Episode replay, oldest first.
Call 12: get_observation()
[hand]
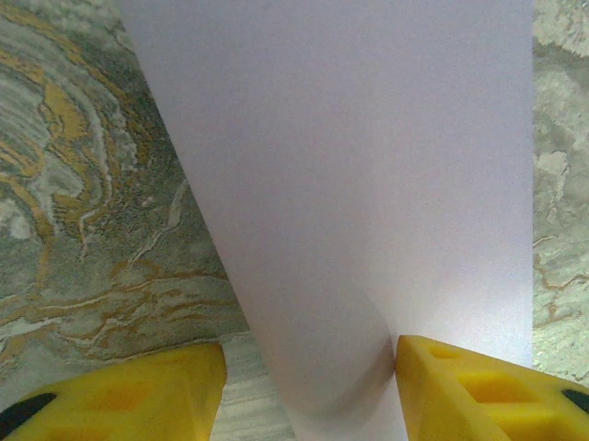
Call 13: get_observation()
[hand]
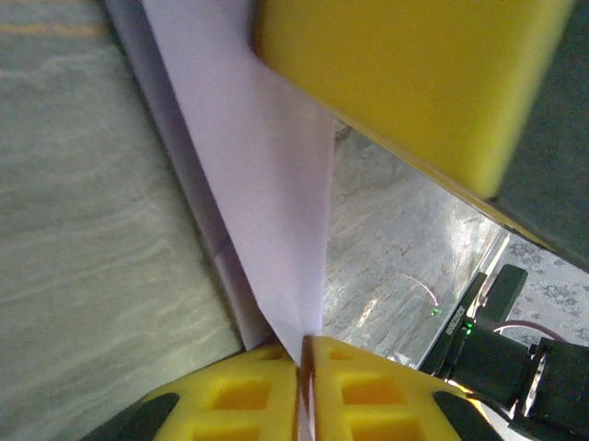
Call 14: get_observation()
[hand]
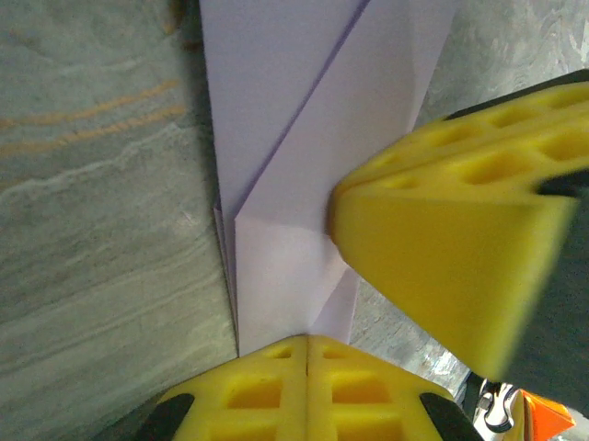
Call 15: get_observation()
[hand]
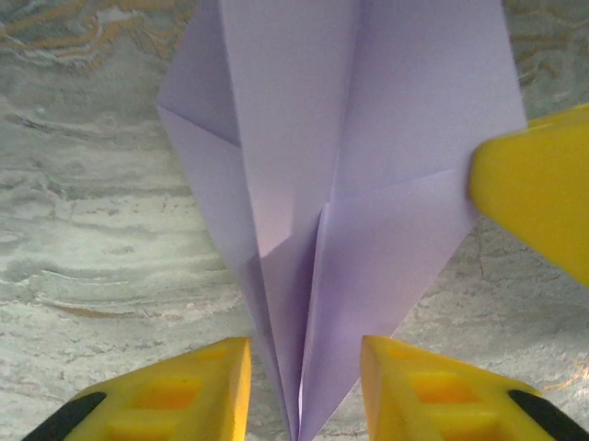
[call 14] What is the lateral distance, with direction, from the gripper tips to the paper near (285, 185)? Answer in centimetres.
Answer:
left by 0.4cm
